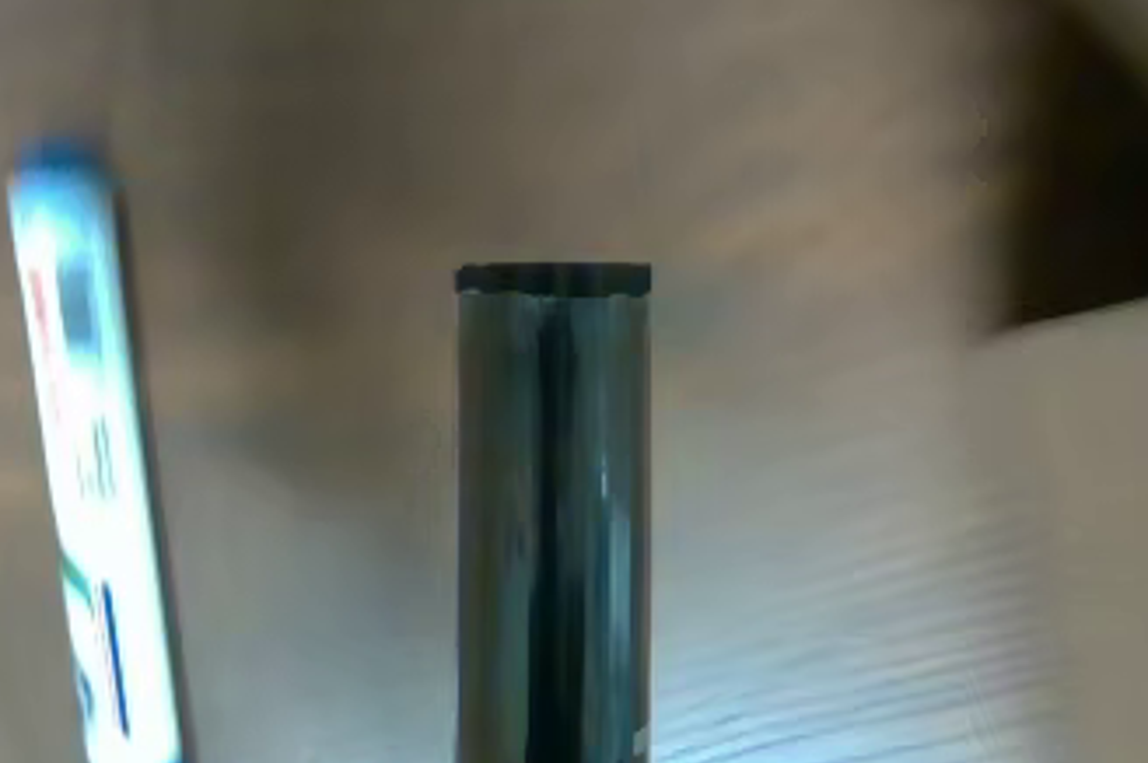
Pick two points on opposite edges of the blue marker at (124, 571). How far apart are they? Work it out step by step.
True size ≈ 1.5 cm
Opposite edges: (64, 579), (158, 567)
Size in pixels = sqrt((158 - 64)^2 + (579 - 567)^2) = 95 px
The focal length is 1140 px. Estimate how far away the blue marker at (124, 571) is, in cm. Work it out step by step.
Distance = focal length * true size / size in pixels = 1140 * 1.5 / 95 = 18.0 cm
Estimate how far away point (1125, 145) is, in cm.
20.4
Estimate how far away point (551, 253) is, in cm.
20.2
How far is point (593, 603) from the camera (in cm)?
8.1
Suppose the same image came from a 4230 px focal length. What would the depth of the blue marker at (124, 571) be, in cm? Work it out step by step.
Distance = focal length * true size / size in pixels = 4230 * 1.5 / 95 = 66.8 cm
